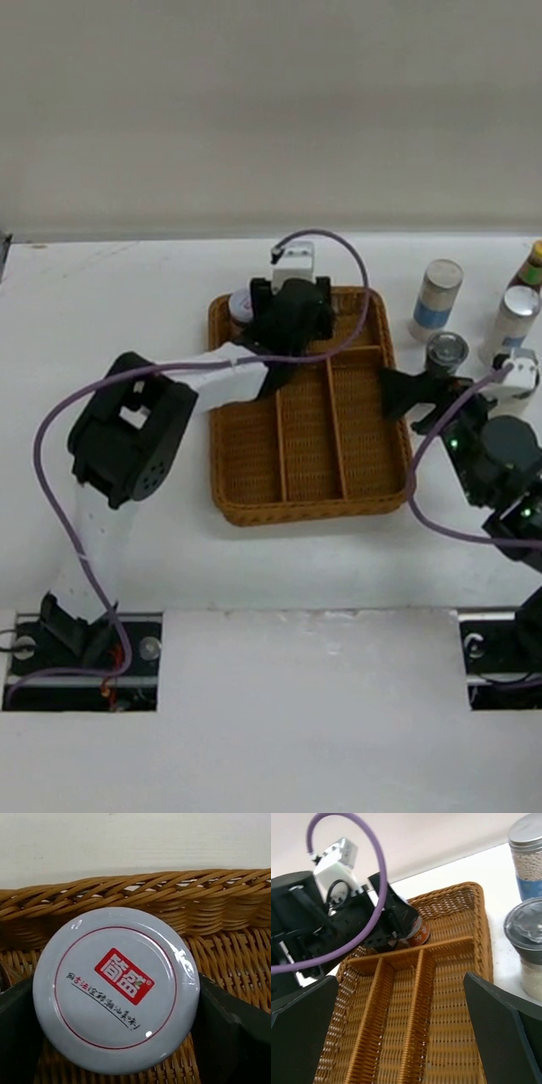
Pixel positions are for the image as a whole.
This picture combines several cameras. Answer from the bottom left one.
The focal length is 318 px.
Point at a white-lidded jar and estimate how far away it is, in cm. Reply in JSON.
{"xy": [115, 987], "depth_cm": 11.6}
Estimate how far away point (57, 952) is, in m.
0.117
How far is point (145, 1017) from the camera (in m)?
0.114
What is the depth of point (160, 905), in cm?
18.3
